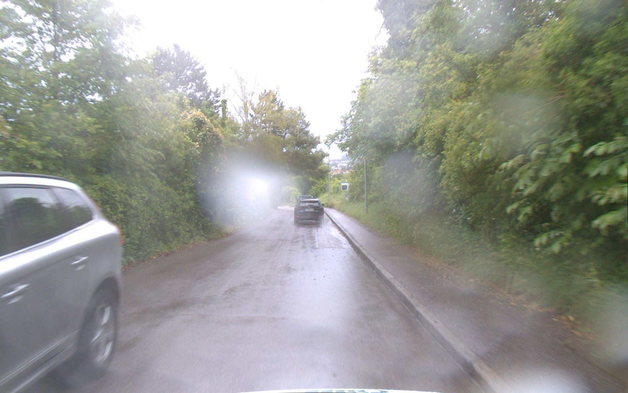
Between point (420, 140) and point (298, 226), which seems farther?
point (298, 226)

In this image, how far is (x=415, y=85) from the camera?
13.3 metres

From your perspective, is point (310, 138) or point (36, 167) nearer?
point (36, 167)

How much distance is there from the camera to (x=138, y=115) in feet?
39.4

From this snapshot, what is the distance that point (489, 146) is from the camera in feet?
21.9

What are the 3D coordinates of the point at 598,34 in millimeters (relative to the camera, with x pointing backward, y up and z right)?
(-5715, 1638, 3023)

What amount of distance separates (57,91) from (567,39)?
29.1ft

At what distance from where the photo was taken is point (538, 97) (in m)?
6.44

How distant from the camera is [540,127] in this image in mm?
6284

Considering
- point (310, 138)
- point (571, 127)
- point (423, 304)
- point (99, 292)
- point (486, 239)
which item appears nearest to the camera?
point (99, 292)

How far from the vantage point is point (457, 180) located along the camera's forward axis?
8.63 meters

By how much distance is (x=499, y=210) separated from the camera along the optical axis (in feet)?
28.9

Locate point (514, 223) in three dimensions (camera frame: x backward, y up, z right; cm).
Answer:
(-862, -46, 318)

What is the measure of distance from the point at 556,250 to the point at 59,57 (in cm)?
977

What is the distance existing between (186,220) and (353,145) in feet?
31.2

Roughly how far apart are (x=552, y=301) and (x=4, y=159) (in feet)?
26.5

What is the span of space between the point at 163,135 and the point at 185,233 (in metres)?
3.23

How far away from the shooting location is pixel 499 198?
9.38m

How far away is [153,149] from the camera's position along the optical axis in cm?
1405

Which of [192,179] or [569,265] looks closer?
[569,265]

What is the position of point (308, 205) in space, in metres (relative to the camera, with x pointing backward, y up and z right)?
(-29.86, -0.68, -0.57)

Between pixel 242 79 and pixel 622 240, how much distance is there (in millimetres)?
32931

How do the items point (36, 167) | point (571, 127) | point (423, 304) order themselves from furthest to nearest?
point (36, 167), point (423, 304), point (571, 127)
